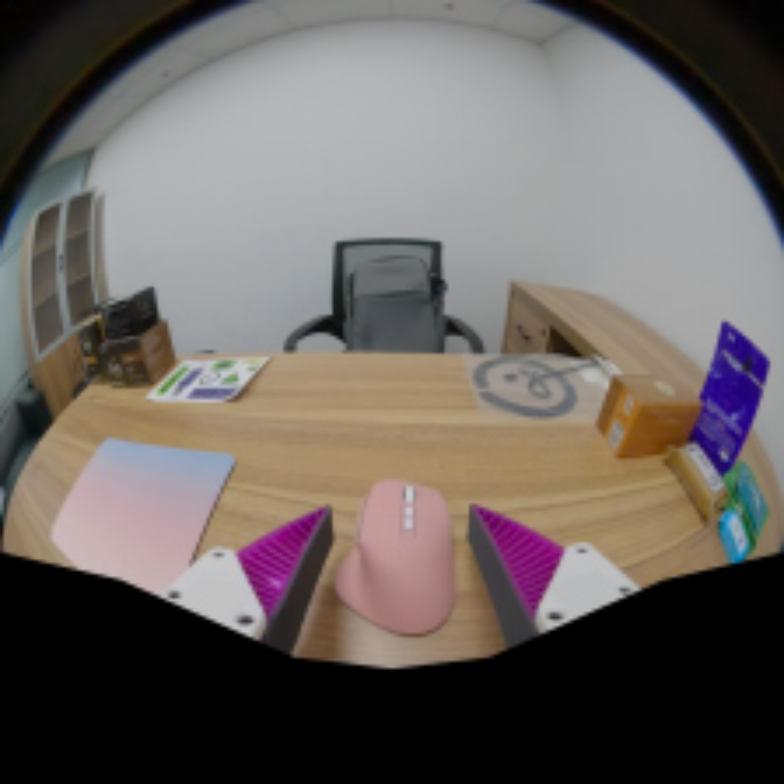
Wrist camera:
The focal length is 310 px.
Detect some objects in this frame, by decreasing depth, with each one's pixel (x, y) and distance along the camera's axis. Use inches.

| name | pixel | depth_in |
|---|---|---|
| black office chair | [348, 257] | 43.8 |
| gray backpack | [393, 302] | 39.8 |
| wooden cabinet | [530, 330] | 37.3 |
| white printed paper | [194, 379] | 17.2 |
| pink computer mouse | [400, 568] | 6.3 |

